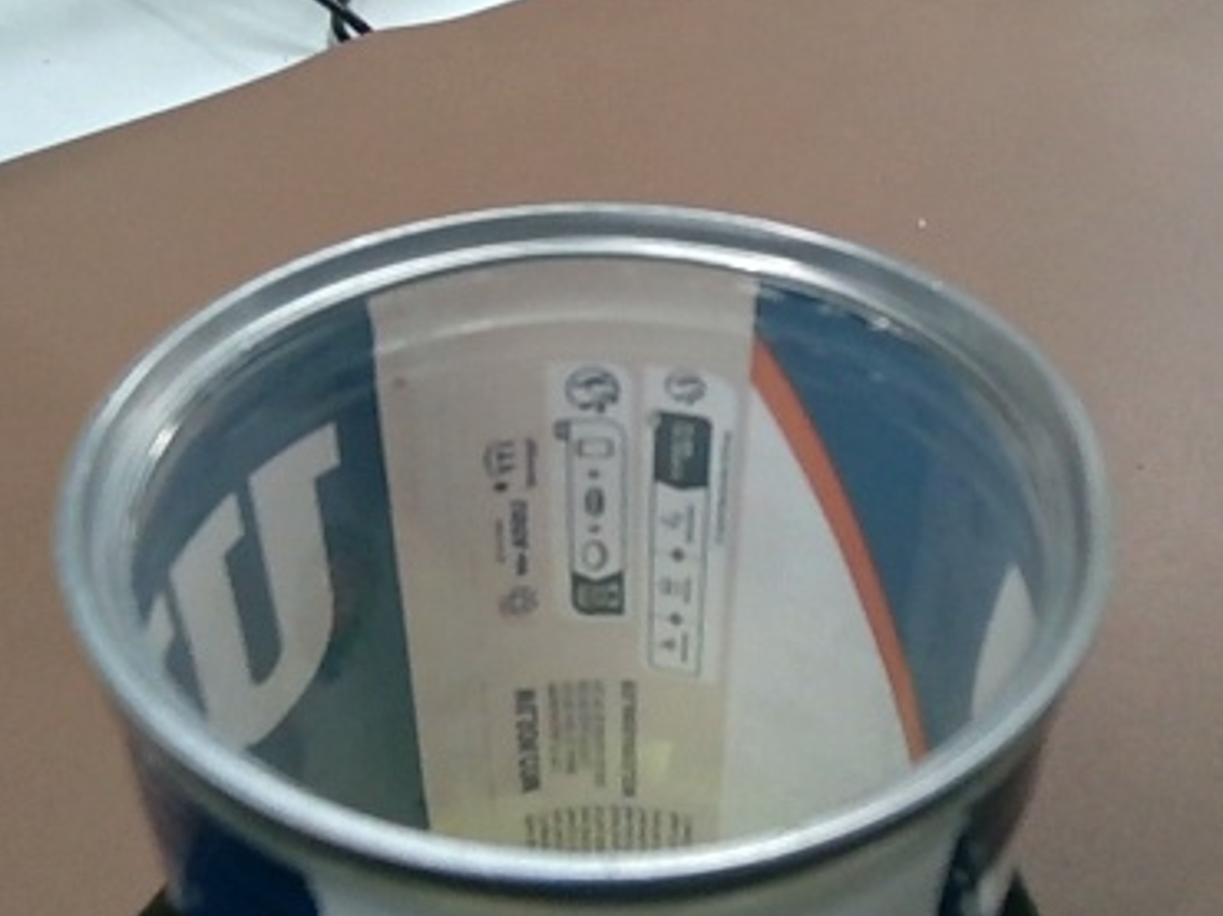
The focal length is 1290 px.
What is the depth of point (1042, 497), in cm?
12.9
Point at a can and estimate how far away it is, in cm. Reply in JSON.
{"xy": [586, 593], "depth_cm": 17.7}
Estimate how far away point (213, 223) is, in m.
0.481
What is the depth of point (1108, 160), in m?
0.616
